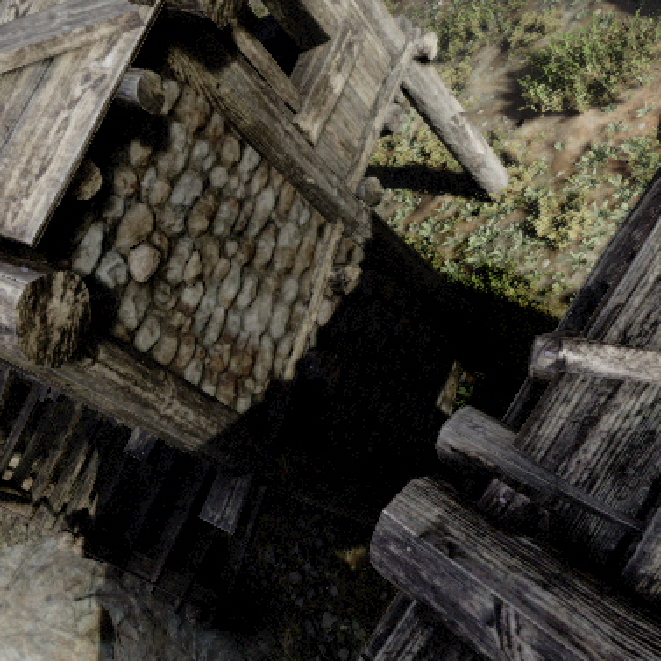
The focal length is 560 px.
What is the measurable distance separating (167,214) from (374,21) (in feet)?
11.6

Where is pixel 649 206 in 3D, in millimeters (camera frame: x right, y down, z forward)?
(1242, -496, 2490)

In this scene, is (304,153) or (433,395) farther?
(433,395)

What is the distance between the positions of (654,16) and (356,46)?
5369mm

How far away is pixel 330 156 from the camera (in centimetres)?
595

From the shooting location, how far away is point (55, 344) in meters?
3.05

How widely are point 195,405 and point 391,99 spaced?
13.5 ft

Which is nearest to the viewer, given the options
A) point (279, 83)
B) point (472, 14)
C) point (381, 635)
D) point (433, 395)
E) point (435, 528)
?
point (435, 528)

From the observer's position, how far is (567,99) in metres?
9.00

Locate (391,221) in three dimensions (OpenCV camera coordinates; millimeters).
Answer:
(946, -1841, 9854)

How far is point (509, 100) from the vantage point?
9710 millimetres

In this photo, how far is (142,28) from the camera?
3.50 m

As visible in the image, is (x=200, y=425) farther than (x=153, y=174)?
Yes

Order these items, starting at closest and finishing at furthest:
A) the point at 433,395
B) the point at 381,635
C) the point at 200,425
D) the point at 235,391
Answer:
1. the point at 381,635
2. the point at 200,425
3. the point at 235,391
4. the point at 433,395

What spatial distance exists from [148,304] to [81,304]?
115cm

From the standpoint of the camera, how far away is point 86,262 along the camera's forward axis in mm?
3895

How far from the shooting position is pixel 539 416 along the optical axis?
6.66 feet

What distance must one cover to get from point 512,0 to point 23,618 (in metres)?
15.4

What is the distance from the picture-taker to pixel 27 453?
8678mm

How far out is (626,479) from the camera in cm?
177

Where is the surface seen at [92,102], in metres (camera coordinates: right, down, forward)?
(-1.51, -1.43, 3.35)

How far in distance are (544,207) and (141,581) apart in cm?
810
